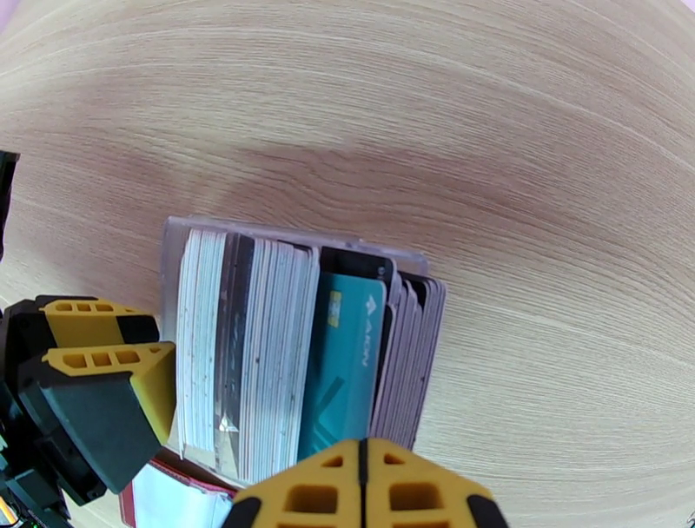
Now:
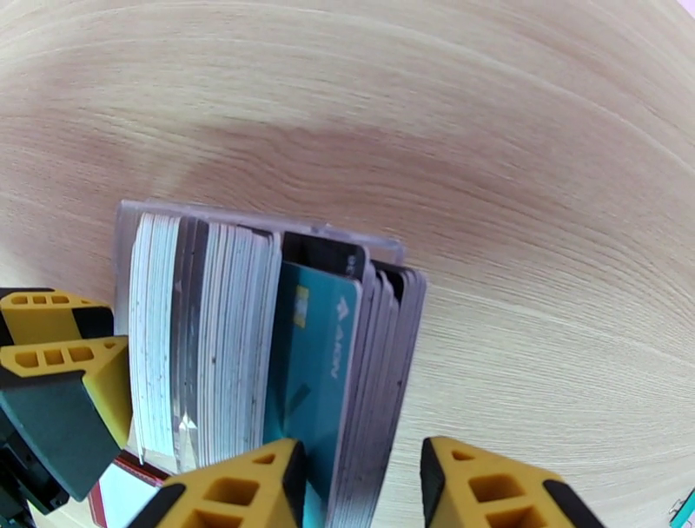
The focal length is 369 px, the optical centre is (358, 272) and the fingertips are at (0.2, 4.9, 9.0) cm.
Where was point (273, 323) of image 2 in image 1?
[312, 326]
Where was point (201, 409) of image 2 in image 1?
[243, 405]
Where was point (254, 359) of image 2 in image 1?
[294, 358]
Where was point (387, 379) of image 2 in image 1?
[412, 374]
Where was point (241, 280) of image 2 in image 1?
[284, 289]
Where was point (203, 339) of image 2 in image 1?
[248, 341]
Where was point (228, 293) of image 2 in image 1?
[271, 301]
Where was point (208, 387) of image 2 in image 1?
[251, 385]
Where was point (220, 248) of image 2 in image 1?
[264, 261]
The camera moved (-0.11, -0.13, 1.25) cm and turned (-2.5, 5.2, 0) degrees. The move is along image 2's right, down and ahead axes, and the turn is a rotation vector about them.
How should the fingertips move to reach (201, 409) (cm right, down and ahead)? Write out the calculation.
Same point in image 1: (243, 405)
Lens distortion: too large to triangulate
Depth by eye ≈ 9.1 cm
Right of the camera ≈ -4.5 cm
Down from the camera ≈ 3.9 cm
Offset = (right, down, depth) - fingertips = (-4.5, 3.9, 9.1) - (0.2, 4.9, 9.0) = (-4.7, -1.0, 0.1) cm
Would closing now pinch that exact spot? maybe
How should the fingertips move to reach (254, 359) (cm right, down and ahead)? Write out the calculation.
Same point in image 1: (294, 358)
Lens distortion: small
With the camera's turn undone = (294, 358) rotated by (2.5, -5.2, 0) degrees = (260, 343)
Parallax in y = 343 - 359 = -16 px
Pixels from centre = 343 - 272 = 71 px
Depth = (focal length * move down - pixels from centre * move ahead) / parallax = (369 * (-0.13) - 71 * 1.25) / (-16) = (-47.97 - 88.75) / (-16) = -136.72 / (-16) = 8.5 cm
Right of the camera = (x - centre x) * depth / focal length = (254 - 358) * 8.5 / 369 = -2.4 cm
Down from the camera = (y - centre y) * depth / focal length = (359 - 272) * 8.5 / 369 = 2.0 cm
Offset = (right, down, depth) - fingertips = (-2.4, 2.0, 8.5) - (0.2, 4.9, 9.0) = (-2.6, -2.9, -0.5) cm
Would closing now pinch that exact spot? no
